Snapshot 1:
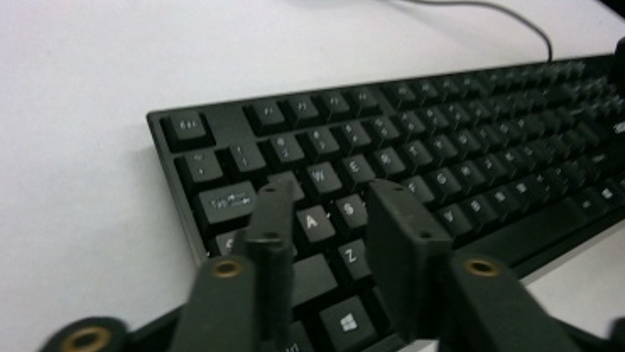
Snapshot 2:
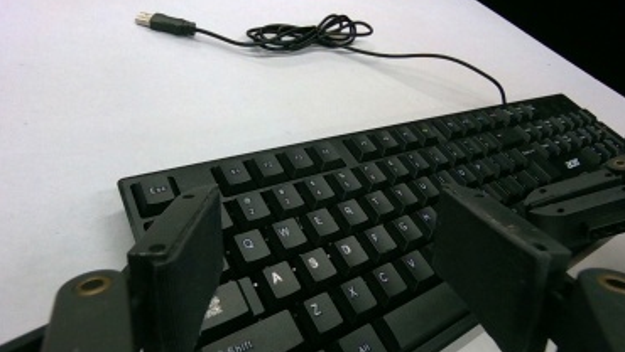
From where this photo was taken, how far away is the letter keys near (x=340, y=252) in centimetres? About 17.0 cm.
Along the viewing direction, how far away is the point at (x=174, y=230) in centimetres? About 7.7 cm.
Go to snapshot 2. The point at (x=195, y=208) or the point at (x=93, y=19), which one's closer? The point at (x=195, y=208).
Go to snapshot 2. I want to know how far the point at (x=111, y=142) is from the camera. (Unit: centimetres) About 20.1 cm.
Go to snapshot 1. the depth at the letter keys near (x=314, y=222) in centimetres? About 14.7 cm.
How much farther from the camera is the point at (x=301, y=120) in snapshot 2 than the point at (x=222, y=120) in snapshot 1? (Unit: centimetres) 9.8 cm.
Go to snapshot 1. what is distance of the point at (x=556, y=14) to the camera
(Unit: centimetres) About 43.6 cm.
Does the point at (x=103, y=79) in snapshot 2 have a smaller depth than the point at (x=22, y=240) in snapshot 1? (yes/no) No.
